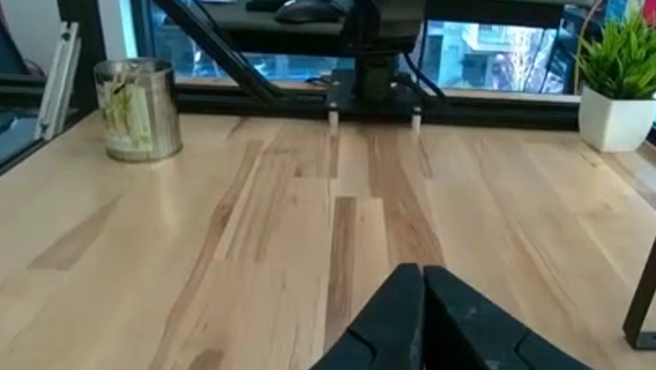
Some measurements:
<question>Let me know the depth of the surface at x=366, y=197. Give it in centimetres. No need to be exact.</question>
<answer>49 cm.</answer>
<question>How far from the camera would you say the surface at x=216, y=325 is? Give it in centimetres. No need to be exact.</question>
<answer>33 cm.</answer>
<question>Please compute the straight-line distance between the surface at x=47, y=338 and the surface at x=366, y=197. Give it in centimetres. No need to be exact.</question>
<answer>28 cm.</answer>
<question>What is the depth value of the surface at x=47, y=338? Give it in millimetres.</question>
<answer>321 mm.</answer>
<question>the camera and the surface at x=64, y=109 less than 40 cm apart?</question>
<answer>No.</answer>
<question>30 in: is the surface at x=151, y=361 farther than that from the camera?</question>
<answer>No.</answer>
